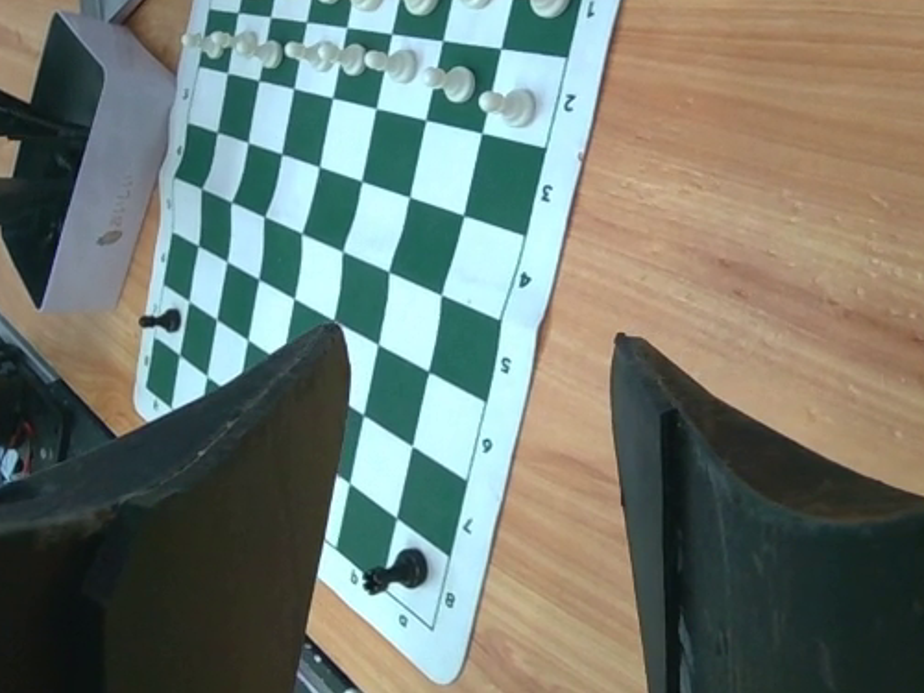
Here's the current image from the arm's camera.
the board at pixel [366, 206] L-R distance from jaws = left 6.5 cm
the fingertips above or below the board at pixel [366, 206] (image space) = below
